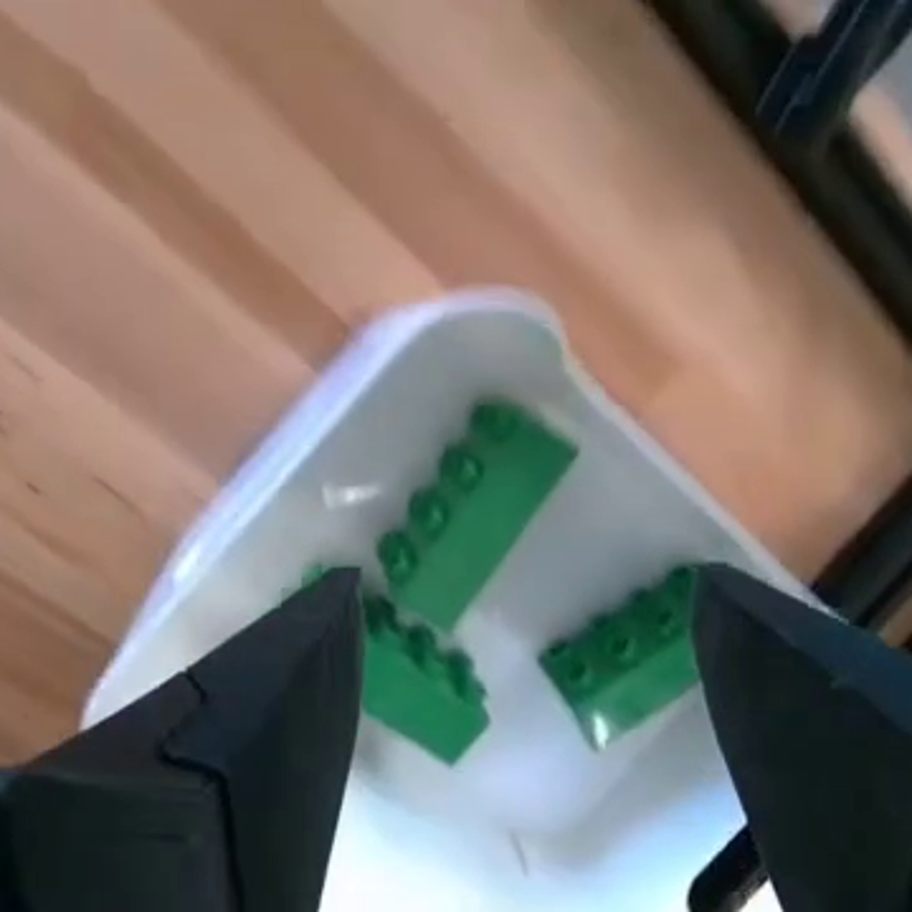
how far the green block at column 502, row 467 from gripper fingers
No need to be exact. 5 inches
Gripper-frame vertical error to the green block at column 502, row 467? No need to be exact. down 1 inch
